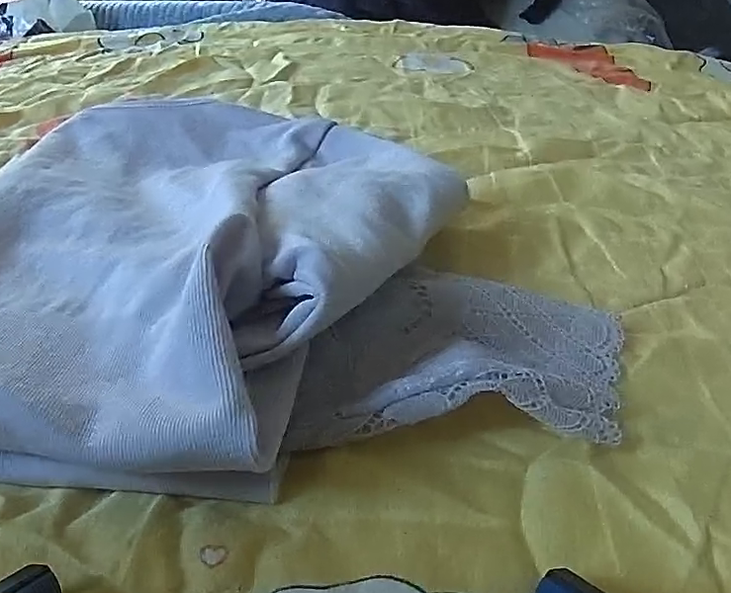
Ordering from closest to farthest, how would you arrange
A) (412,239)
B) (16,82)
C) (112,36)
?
(412,239) < (16,82) < (112,36)

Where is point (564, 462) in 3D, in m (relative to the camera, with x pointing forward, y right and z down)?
(0.174, 0.049, 0.039)

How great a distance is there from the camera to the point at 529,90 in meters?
0.514

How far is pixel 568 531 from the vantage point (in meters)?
0.154

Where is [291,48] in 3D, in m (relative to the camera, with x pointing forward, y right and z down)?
(0.600, -0.059, -0.212)

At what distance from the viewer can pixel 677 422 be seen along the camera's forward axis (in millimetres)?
189

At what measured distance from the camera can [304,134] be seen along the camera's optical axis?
1.024ft

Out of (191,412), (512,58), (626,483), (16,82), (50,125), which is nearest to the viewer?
(191,412)

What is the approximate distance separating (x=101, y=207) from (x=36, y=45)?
0.535 metres

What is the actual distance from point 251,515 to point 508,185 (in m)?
0.222

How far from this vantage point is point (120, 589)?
134 mm

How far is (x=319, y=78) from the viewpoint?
51.0 centimetres

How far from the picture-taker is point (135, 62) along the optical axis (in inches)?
22.64

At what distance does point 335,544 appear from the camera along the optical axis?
0.491ft

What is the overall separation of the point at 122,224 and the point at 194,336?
9.6 cm

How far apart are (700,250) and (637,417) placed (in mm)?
130

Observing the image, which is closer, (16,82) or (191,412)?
(191,412)

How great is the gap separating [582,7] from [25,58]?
125.6 centimetres

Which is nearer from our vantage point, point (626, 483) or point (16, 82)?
point (626, 483)

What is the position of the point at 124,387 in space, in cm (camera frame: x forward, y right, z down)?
(15.8, -5.4, 2.0)

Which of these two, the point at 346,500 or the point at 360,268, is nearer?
the point at 346,500

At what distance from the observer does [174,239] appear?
223mm

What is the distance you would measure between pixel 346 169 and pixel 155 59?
0.389m
